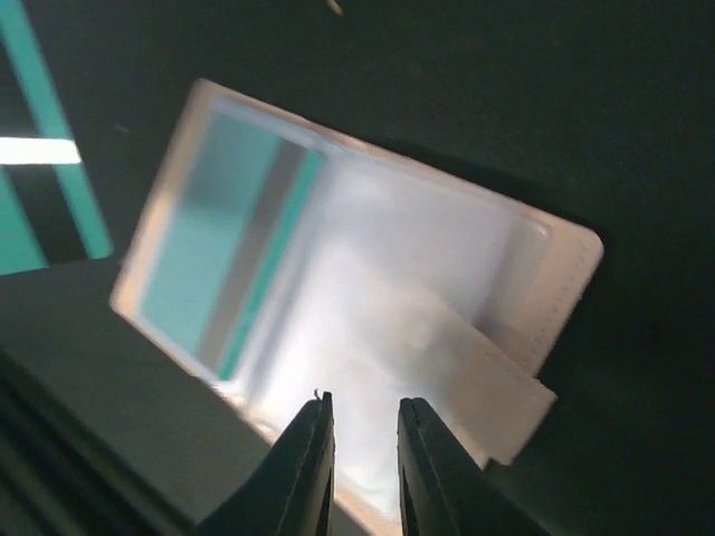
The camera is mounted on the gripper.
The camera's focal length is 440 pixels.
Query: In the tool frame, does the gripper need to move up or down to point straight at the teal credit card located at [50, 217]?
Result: Up.
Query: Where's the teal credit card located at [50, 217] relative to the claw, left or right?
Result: Left.
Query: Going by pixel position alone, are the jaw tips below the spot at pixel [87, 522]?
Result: No.
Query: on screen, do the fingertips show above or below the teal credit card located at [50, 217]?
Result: Below.
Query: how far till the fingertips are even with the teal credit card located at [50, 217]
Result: 3.5 cm.
